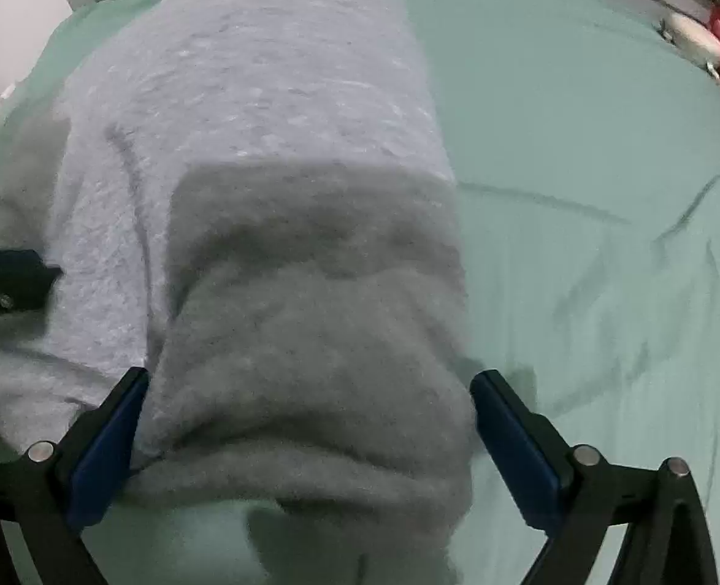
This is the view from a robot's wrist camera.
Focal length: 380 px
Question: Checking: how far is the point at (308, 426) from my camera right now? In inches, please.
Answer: 3.2 in

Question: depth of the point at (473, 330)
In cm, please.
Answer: 16.7 cm

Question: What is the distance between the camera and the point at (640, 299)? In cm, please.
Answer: 16.4 cm

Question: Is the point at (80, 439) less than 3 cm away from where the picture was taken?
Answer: No

